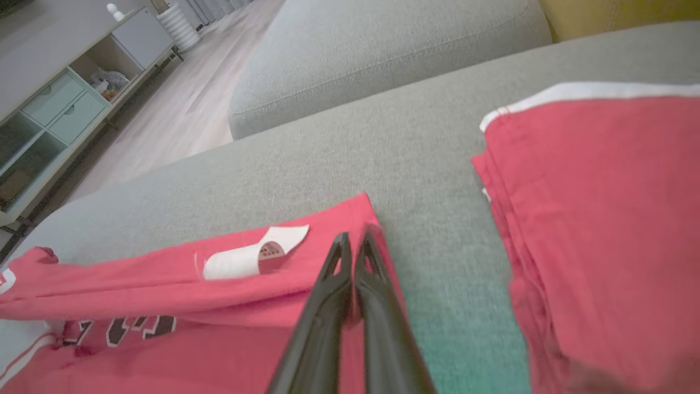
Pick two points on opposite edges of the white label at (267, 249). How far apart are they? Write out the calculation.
Actual size ~ 7.3 cm
Edge pixels: (204, 279), (308, 230)
Apparent size = sqrt((308 - 204)**2 + (279 - 230)**2) = 115 px
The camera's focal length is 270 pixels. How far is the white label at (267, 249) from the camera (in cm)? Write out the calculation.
Distance = focal length * actual size / apparent size = 270 * 7.3 / 115 = 17.1 cm
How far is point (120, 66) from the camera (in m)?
2.061
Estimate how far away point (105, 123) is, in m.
2.041
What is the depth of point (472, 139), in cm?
18.5
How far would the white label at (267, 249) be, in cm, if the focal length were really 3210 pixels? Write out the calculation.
Distance = focal length * actual size / apparent size = 3210 * 7.3 / 115 = 203.8 cm
